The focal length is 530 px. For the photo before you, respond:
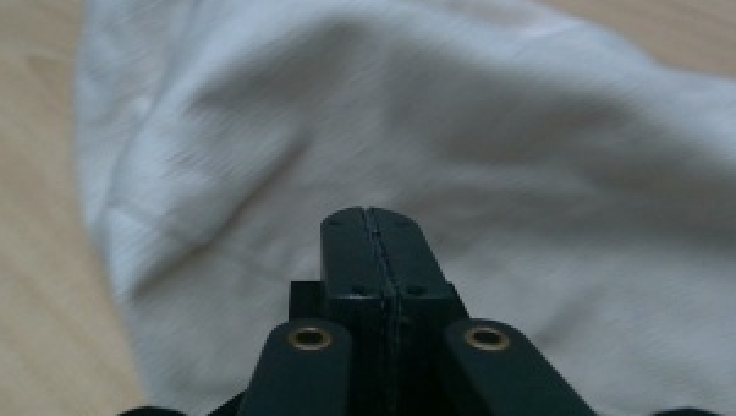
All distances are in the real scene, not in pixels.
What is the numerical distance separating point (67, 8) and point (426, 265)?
297 mm

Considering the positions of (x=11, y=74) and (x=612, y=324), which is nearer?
(x=612, y=324)

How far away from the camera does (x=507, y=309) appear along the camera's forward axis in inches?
7.04

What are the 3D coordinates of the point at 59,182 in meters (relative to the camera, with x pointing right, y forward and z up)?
(-0.132, 0.217, 0.011)

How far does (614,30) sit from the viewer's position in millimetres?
260

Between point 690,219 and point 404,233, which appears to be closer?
point 404,233

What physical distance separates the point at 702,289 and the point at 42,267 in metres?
0.232

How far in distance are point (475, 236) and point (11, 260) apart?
176 millimetres

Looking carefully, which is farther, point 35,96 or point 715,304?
point 35,96

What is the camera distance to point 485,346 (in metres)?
0.070

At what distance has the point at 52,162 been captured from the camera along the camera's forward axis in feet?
0.733

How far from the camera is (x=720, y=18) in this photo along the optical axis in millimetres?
263

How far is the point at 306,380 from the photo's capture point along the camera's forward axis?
6.2 cm

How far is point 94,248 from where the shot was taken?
0.648 feet

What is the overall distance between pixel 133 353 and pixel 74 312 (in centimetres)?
3.0

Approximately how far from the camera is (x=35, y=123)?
0.780 feet

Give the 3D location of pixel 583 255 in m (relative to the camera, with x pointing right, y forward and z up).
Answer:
(0.071, 0.185, -0.016)

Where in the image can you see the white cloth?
[485,133]
